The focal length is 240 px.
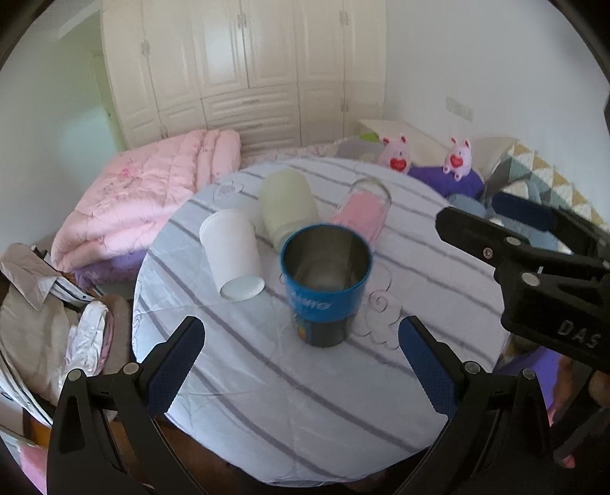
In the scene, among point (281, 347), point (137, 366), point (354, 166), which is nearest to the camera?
point (137, 366)

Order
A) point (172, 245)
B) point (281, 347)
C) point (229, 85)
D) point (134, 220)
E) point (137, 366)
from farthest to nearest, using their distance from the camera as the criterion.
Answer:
point (229, 85), point (134, 220), point (172, 245), point (281, 347), point (137, 366)

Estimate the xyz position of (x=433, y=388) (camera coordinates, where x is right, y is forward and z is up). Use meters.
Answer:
(0.051, 0.067, -0.053)

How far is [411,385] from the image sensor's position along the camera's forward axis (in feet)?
0.59

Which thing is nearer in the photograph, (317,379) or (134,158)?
(317,379)

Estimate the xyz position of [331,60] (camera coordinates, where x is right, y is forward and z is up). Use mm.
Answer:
(251, 1420, 1532)

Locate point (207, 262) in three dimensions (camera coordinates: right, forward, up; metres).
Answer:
(-0.126, 0.302, -0.017)

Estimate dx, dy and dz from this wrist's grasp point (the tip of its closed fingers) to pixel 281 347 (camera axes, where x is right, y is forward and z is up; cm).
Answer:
(-1.8, 9.0, -6.2)

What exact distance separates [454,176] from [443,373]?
90.1cm

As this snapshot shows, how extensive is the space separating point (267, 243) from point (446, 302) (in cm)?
24.9

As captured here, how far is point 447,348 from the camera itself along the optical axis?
0.07m

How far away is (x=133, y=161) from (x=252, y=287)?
1357 mm

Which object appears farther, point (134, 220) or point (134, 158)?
point (134, 158)

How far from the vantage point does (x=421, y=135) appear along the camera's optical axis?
134.0 cm

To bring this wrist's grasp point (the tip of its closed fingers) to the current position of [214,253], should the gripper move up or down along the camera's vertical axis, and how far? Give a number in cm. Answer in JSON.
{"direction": "up", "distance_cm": 3.1}

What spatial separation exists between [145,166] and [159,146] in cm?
31.5

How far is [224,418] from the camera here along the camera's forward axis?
16.8 centimetres

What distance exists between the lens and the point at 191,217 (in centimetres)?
37.7

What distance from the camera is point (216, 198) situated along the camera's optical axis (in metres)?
0.41

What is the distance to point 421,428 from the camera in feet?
0.48

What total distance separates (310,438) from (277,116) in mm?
2033

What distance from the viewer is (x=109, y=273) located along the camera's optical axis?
0.82m

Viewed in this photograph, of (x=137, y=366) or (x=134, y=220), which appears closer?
(x=137, y=366)

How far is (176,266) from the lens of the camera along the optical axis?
11.83 inches

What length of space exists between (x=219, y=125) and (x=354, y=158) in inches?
47.62

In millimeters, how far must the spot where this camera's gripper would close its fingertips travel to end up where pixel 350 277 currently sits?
96

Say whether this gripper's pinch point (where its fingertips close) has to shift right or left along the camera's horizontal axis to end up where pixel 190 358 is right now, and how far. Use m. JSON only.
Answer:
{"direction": "left", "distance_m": 0.048}
